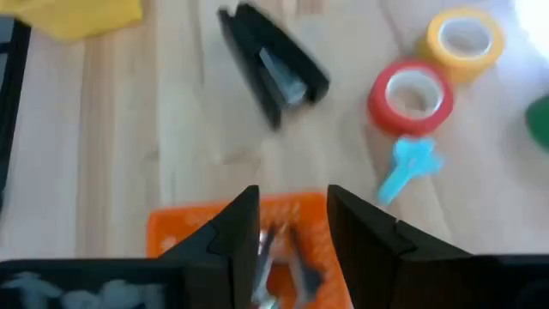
### which one is more distant the point at (221, 174) or the teal stapler remover at pixel (410, 168)
Between the point at (221, 174) and the teal stapler remover at pixel (410, 168), the more distant from the lens is the point at (221, 174).

### Now determine: the point at (273, 230) or the point at (254, 37), which is farther from the camera?
Seen from the camera, of the point at (273, 230) and the point at (254, 37) the further one is the point at (254, 37).

### How far does the point at (399, 202) sit from the teal stapler remover at pixel (410, 168)?
The teal stapler remover at pixel (410, 168) and the point at (399, 202) sit about 3.9 cm from each other.

### Tell me if the point at (514, 163) is nearer to the camera than 50 cm.
Yes.

### What's the depth of the point at (399, 202) in this frame?
From the viewpoint of this photo, the point at (399, 202) is 22.0 cm away.

### depth from camera for the point at (524, 130)
Relative to the camera, the point at (524, 130) sits at a depth of 23.1 cm.

